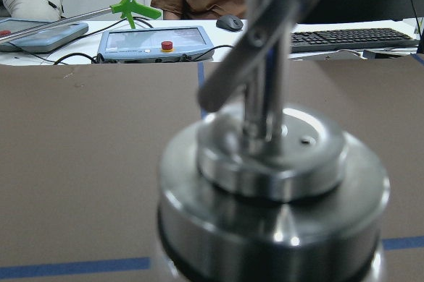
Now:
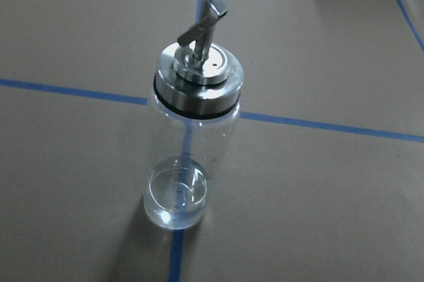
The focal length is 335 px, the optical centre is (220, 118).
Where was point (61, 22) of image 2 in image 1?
[30, 168]
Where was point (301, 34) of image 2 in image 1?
[335, 119]
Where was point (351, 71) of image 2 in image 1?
[418, 150]
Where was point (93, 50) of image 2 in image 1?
[72, 197]
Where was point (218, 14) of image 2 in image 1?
moved
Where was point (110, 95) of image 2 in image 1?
[95, 263]
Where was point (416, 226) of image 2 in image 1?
out of view
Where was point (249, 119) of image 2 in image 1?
hidden
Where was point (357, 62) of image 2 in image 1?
[419, 138]
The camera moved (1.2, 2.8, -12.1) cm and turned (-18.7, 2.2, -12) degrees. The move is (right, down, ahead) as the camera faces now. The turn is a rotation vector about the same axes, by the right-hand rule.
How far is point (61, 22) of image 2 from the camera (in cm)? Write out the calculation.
In image 1: (30, 168)
Lens distortion: small
With the camera's turn undone = (30, 168) rotated by (18.7, -2.2, 12) degrees = (13, 14)
Disparity in x = 13 - 61 = -48 px
Pixels from centre = 13 - 220 = -207 px
Depth = (focal length · move right - pixels from centre · move ahead) / disparity = (335 · 1.2 - (-207) · (-12.1)) / (-48) = (402 - 2504.7) / (-48) = -2102.7 / (-48) = 43.8 cm
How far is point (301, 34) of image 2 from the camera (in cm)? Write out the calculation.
In image 1: (335, 119)
Lens distortion: small
With the camera's turn undone = (335, 119) rotated by (18.7, -2.2, 12) degrees = (334, 31)
Disparity in x = 334 - 301 = 33 px
Pixels from centre = 334 - 220 = 114 px
Depth = (focal length · move right - pixels from centre · move ahead) / disparity = (335 · 1.2 - 114 · (-12.1)) / 33 = (402 - (-1379.4)) / 33 = 1781.4 / 33 = 54.0 cm
